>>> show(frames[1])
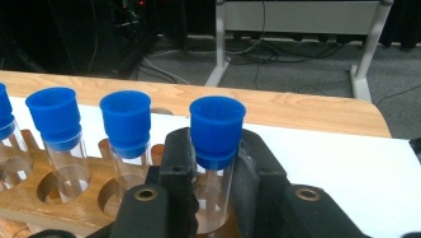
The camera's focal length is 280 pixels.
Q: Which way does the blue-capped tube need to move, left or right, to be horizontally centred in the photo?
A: right
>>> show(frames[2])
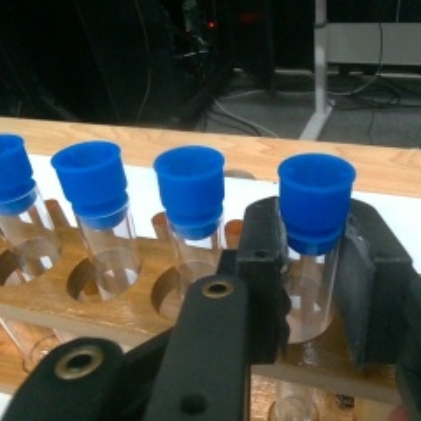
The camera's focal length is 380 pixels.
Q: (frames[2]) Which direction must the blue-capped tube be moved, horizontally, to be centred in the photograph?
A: right
